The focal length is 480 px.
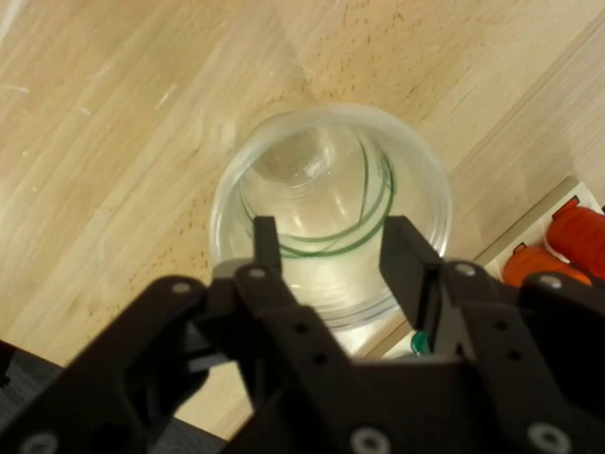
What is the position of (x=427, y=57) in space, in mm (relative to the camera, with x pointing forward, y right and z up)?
(298, 75, 102)

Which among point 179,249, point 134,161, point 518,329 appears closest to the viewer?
point 518,329

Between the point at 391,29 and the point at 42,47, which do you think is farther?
the point at 391,29

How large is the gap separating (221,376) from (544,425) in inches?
12.14

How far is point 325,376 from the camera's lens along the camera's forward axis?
81mm

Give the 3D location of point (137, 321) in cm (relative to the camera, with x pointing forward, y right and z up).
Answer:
(10.2, -3.6, -2.1)

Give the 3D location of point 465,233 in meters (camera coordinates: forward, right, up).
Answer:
(0.365, 0.119, -0.005)

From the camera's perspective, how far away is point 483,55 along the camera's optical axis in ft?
1.011

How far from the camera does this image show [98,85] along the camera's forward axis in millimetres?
251

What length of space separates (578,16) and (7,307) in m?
0.399

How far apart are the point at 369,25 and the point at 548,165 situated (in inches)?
6.86

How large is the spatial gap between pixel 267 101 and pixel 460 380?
22.0 cm

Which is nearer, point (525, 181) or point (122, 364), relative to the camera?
point (122, 364)

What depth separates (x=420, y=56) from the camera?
0.973ft

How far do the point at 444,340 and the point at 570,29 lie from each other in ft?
0.934

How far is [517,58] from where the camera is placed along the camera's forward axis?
1.036ft

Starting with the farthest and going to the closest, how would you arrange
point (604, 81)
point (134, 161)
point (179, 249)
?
point (604, 81), point (179, 249), point (134, 161)

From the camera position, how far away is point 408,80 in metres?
0.301

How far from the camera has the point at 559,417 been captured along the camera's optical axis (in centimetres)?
7.5

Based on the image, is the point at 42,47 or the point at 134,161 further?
the point at 134,161

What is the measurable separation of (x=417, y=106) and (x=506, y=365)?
24.6cm

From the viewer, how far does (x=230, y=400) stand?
0.365 meters

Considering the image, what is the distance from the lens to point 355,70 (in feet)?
0.947
